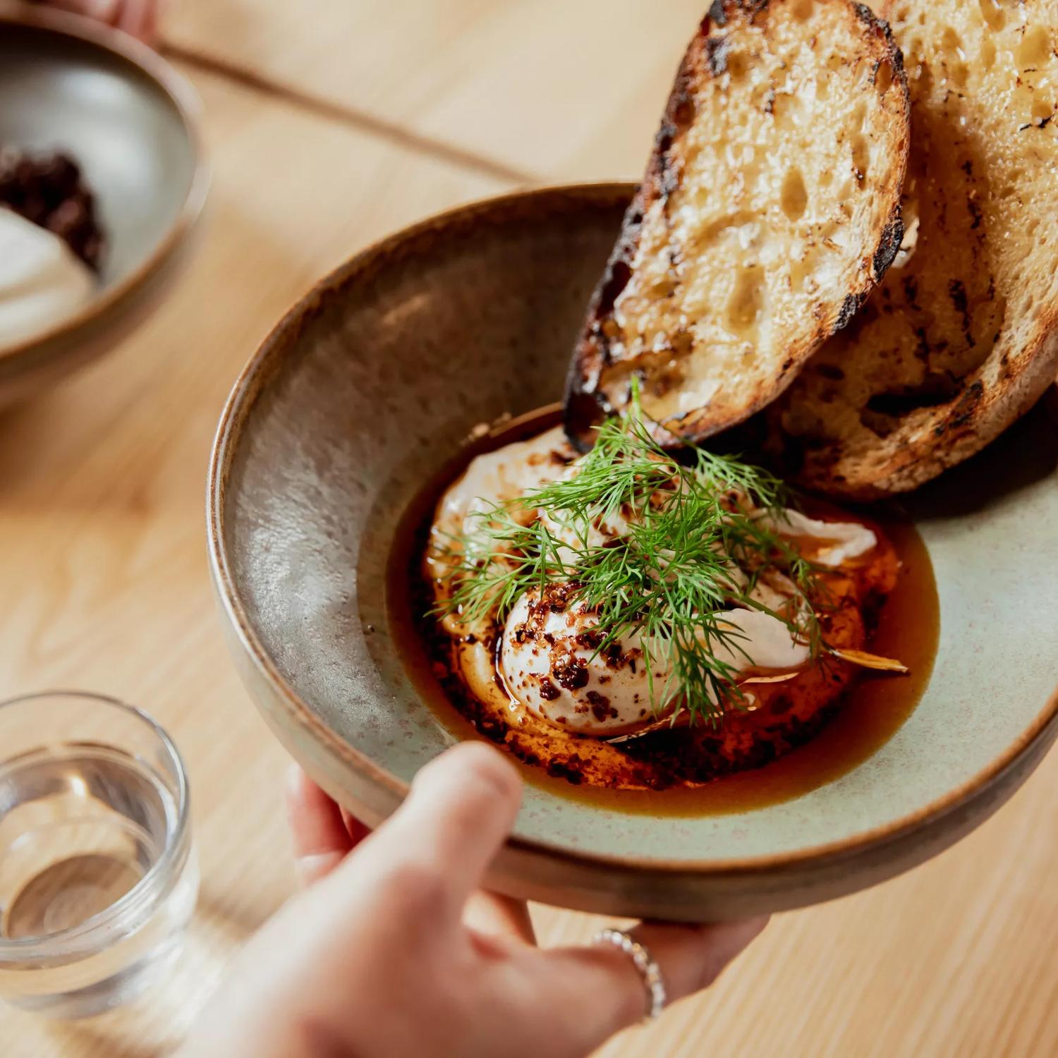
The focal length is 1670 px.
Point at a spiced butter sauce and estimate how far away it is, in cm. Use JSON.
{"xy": [661, 755], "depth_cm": 40.9}
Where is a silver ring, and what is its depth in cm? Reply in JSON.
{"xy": [640, 965], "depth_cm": 34.6}
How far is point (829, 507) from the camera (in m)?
0.46
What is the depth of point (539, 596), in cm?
42.0
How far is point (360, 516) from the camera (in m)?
0.45
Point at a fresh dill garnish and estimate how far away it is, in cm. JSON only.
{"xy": [647, 558], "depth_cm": 41.1}
